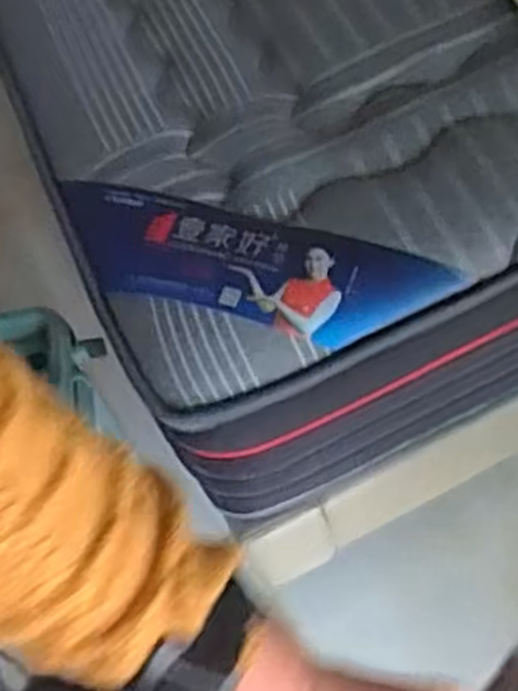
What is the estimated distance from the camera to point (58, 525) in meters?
0.29

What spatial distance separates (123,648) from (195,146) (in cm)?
58.6

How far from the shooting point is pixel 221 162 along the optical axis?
0.82 m

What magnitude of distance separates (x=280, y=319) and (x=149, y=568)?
412 millimetres

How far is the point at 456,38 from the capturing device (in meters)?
0.83

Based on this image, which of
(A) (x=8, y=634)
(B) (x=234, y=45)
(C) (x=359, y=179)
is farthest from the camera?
(B) (x=234, y=45)

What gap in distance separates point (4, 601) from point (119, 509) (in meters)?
0.04

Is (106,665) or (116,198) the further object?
(116,198)

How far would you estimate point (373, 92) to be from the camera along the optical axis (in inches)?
32.44

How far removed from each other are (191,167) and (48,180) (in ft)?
0.49

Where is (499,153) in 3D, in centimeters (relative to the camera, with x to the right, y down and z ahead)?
(21.2, -16.9, 76.5)

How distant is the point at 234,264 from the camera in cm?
75.8

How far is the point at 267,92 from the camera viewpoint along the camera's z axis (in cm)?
85.1

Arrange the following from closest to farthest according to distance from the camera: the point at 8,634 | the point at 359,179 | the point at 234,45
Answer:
the point at 8,634, the point at 359,179, the point at 234,45

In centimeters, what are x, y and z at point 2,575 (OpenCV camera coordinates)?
(-7.8, 7.0, 28.6)

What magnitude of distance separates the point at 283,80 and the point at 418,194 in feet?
0.65

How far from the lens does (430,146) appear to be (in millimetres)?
782

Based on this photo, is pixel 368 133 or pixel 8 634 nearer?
pixel 8 634

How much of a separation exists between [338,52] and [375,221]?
0.705 ft

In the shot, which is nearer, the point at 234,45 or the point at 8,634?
the point at 8,634

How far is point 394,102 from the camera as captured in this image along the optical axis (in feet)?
2.64

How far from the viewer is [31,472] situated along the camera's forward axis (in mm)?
285

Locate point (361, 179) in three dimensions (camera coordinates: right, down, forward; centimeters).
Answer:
(9.1, -14.7, 77.5)
